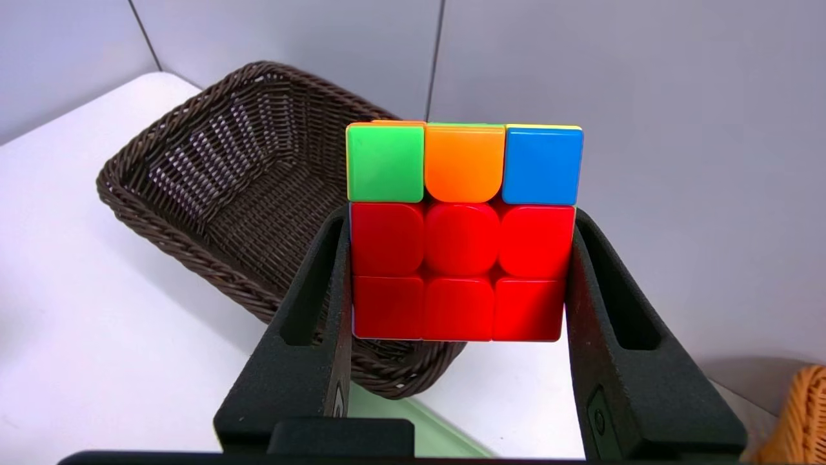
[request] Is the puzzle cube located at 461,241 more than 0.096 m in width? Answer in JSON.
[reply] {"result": false}
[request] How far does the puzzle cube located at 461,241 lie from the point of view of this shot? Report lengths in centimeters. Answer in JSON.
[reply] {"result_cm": 11.5}
